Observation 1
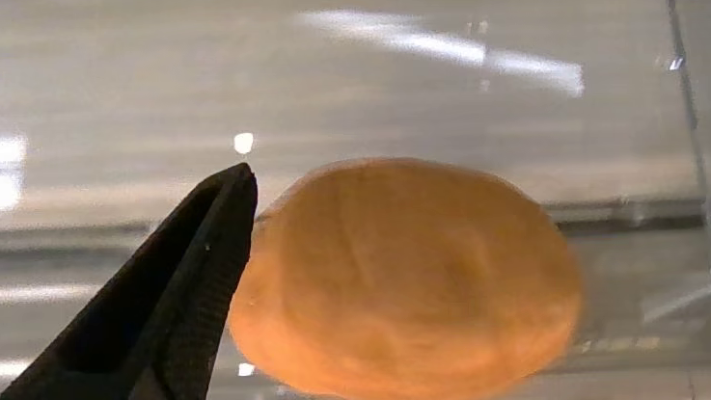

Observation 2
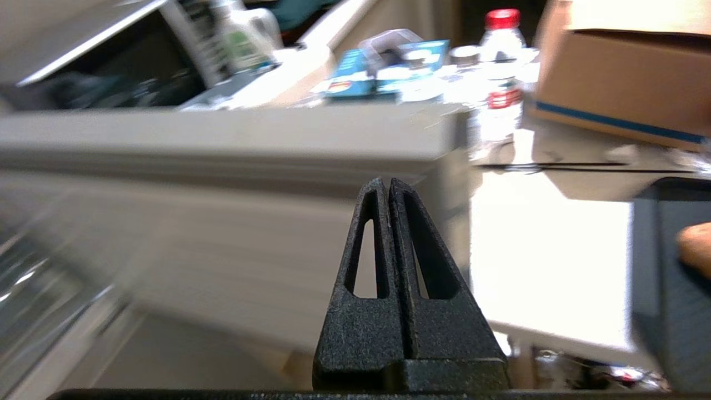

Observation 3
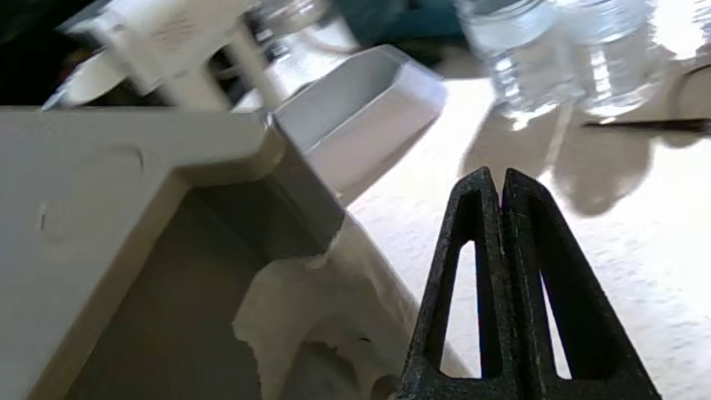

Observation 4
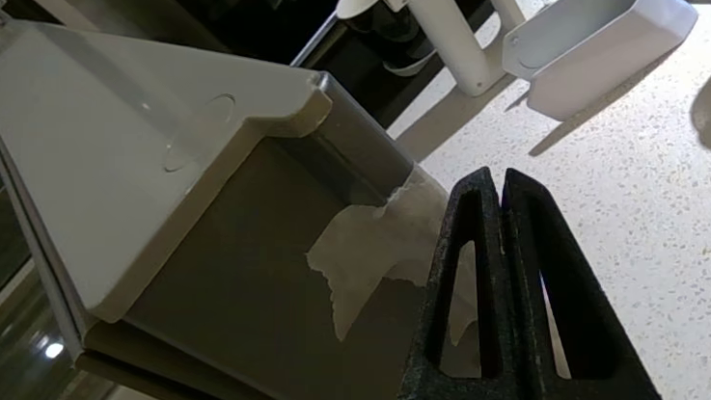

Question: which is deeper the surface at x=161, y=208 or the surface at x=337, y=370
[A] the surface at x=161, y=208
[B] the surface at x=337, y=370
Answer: B

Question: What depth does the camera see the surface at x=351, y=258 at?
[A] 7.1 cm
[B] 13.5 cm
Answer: B

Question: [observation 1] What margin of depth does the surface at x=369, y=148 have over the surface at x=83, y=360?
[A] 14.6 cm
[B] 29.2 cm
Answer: A

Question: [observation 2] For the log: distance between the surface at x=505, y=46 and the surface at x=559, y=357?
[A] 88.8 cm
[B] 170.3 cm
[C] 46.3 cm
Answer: C

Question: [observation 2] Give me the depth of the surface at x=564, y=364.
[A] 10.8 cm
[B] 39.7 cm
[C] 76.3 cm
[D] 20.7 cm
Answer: B

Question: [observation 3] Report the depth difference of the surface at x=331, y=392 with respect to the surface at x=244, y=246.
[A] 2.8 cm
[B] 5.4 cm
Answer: A

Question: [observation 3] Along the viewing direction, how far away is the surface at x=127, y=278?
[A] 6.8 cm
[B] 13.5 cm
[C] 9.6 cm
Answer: C

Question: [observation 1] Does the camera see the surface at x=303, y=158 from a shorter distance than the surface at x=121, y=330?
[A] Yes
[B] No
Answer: B

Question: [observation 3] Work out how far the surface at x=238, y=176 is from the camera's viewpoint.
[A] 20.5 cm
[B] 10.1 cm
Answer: B

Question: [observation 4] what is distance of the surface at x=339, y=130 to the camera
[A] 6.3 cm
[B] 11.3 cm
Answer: B

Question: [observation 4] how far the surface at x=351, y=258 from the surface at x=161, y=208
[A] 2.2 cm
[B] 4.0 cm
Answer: B

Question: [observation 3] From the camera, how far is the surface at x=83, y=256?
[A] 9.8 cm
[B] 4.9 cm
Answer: A

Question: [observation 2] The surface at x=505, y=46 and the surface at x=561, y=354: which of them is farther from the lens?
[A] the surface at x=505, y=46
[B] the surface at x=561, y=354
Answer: A

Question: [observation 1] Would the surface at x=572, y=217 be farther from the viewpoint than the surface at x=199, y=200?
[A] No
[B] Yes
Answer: B

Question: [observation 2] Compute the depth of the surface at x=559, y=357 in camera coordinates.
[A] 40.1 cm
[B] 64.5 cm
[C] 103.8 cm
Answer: A

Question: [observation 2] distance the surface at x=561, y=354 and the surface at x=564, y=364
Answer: 1.0 cm

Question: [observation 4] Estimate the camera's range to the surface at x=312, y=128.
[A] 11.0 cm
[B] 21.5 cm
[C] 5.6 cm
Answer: A

